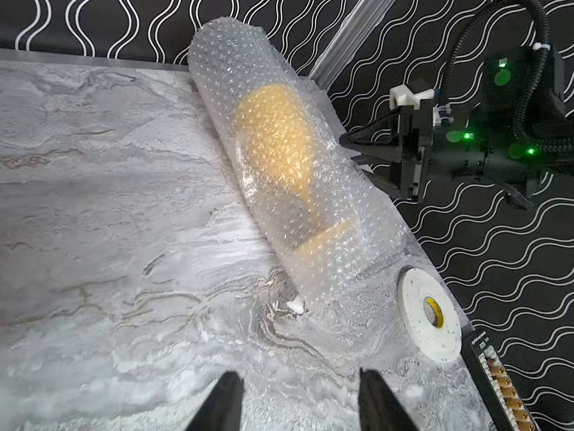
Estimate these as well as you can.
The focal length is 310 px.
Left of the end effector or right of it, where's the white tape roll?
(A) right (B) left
A
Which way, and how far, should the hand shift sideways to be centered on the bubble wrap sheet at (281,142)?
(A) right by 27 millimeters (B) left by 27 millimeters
B
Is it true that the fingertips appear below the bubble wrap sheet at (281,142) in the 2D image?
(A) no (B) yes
B
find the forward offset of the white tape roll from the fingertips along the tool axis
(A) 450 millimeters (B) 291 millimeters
B
